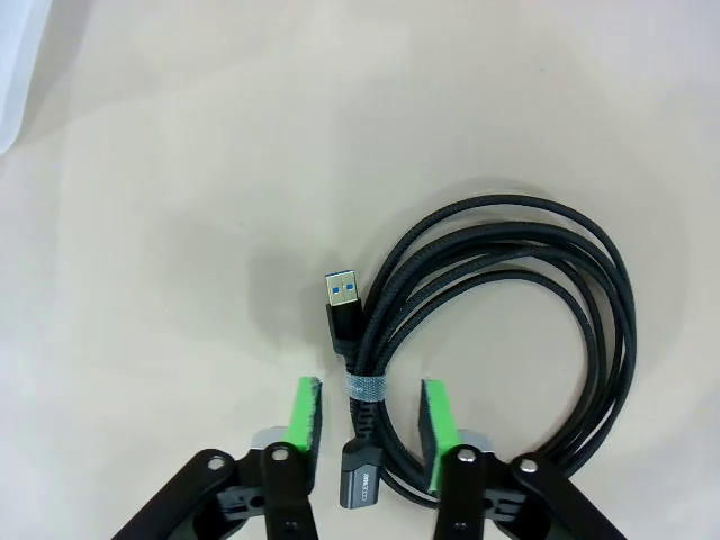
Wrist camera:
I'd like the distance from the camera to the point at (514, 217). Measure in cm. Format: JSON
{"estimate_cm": 16.8}

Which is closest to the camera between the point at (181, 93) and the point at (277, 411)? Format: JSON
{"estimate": "point at (181, 93)"}

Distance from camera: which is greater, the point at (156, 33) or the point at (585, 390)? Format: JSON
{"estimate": "point at (585, 390)"}

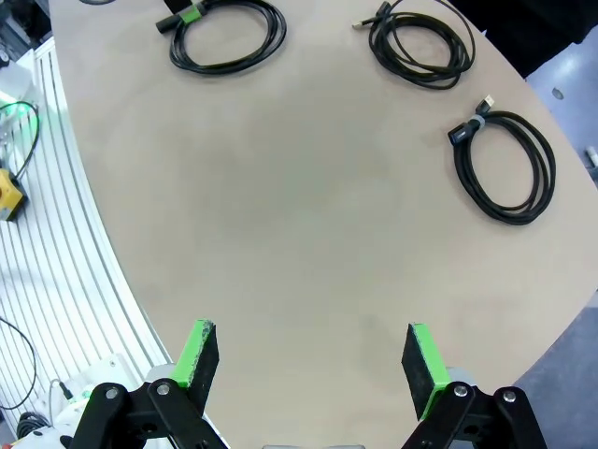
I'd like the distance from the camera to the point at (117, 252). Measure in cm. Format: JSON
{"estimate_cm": 36.2}

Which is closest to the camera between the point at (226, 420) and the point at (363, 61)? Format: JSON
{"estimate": "point at (226, 420)"}

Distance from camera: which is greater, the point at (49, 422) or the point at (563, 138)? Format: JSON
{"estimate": "point at (49, 422)"}

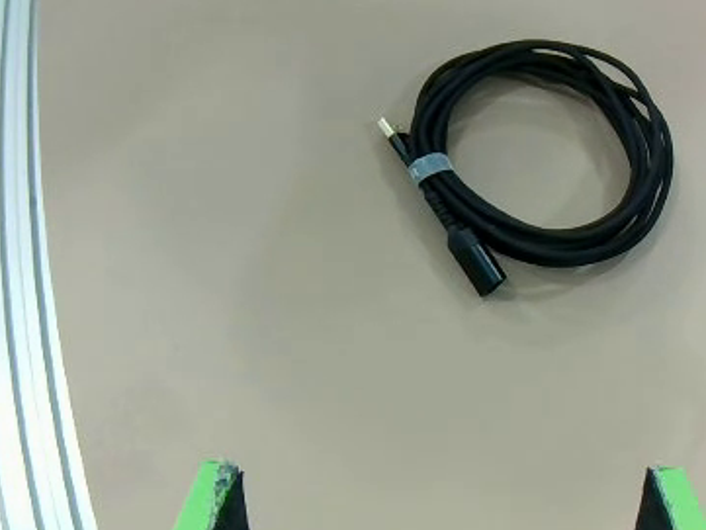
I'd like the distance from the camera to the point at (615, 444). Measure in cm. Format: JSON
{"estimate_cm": 30.2}

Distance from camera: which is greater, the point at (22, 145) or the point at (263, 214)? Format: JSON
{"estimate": "point at (22, 145)"}

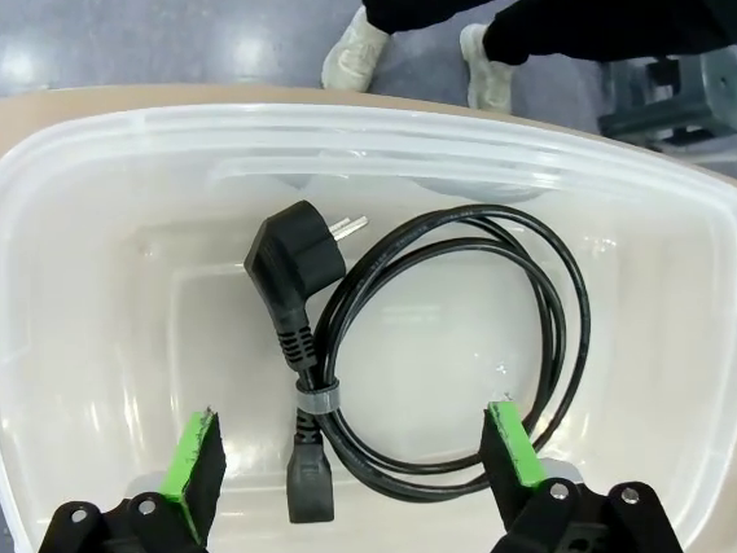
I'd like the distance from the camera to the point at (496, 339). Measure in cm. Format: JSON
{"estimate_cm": 25.8}

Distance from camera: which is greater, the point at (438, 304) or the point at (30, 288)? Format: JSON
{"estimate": "point at (438, 304)"}

